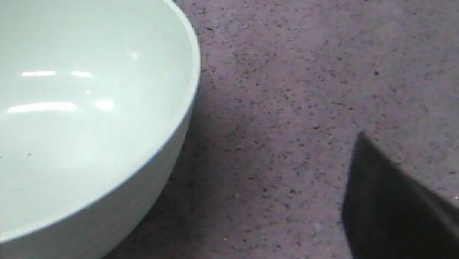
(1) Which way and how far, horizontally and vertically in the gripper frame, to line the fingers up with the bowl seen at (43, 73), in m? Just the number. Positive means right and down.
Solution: -0.077, 0.069
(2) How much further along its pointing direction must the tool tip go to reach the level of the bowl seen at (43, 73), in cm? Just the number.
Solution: 22.9
